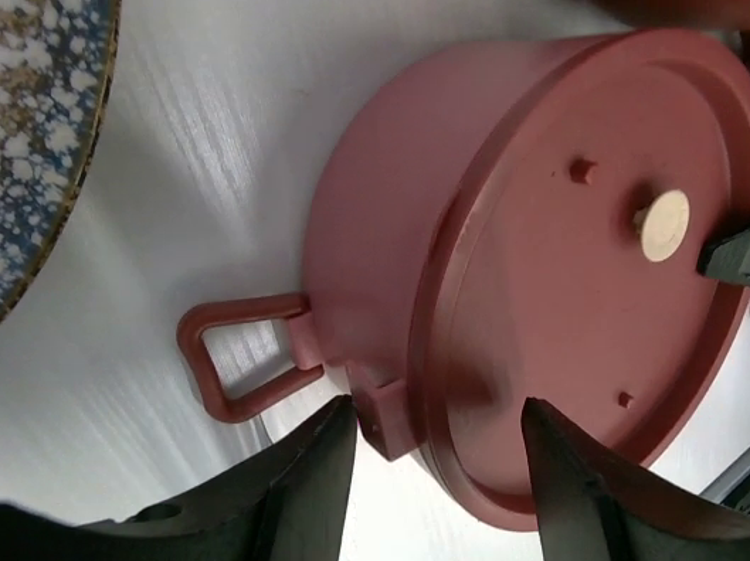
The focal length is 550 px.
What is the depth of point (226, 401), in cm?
16.4
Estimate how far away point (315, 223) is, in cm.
15.8
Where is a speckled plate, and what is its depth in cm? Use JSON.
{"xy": [56, 41], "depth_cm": 10.4}
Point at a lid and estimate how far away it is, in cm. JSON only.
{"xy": [563, 293], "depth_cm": 15.0}
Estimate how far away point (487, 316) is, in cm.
13.5
